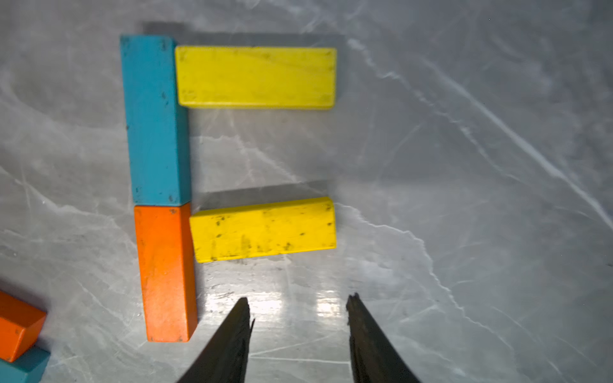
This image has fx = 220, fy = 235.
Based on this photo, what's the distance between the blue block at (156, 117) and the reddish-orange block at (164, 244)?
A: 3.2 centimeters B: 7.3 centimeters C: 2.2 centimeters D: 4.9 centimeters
B
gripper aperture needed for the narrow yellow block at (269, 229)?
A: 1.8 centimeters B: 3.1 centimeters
B
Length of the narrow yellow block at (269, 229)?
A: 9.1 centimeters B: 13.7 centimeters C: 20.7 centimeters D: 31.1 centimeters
A
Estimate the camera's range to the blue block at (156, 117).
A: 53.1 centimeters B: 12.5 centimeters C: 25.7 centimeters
B
